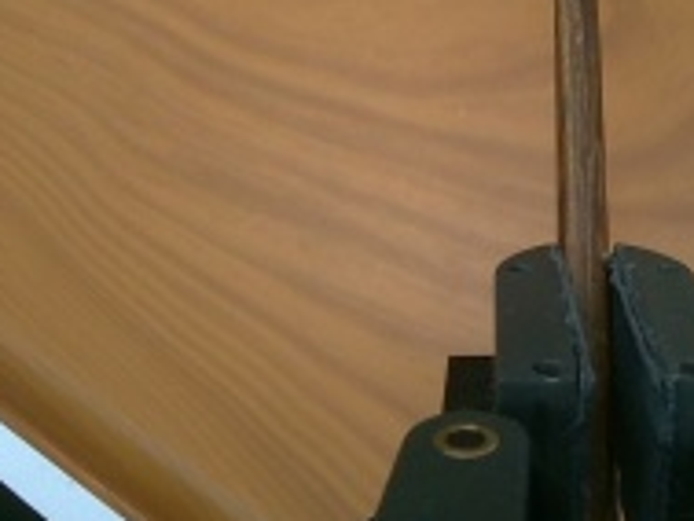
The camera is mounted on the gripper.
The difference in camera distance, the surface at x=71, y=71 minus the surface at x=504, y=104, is 0.045 metres.
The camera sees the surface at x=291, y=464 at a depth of 0.160 metres.
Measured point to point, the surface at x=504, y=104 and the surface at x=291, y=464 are 0.086 metres apart.
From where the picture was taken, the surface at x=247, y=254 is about 0.179 metres away.
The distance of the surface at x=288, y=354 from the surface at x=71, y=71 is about 0.097 metres.
